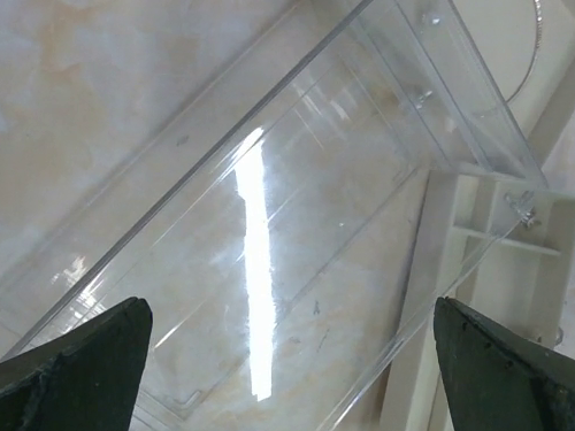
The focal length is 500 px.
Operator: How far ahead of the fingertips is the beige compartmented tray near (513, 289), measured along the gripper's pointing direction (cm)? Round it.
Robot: 16 cm
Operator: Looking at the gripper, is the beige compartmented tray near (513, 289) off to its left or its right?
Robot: Right
